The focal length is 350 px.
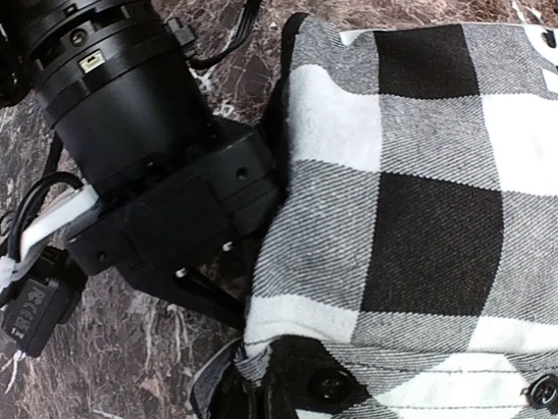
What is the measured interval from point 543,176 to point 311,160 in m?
0.073

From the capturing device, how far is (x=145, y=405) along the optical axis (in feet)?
0.612

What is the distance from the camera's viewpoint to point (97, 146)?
0.327ft

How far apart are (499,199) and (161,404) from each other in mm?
206

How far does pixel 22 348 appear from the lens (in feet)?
0.381

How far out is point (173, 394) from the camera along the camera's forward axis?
18.3cm

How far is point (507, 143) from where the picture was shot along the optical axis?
0.092 m

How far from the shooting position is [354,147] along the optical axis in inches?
3.94

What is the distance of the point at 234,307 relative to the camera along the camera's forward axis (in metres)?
0.160

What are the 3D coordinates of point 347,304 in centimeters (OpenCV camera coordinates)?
(1.8, 2.5, 9.0)

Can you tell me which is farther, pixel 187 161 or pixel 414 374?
pixel 187 161

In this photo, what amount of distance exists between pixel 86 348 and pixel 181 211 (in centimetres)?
17.7

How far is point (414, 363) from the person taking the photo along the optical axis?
8.6cm

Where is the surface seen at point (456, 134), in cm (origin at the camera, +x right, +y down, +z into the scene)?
(5.5, -2.3, 9.7)

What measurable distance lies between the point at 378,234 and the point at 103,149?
8.7cm

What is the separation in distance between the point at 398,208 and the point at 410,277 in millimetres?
19

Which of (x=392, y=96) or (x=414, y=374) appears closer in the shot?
(x=414, y=374)

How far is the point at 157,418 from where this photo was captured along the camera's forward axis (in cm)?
18.3

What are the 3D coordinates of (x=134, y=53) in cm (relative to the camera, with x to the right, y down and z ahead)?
(-4.4, -4.8, 9.4)

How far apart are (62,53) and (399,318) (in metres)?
0.126
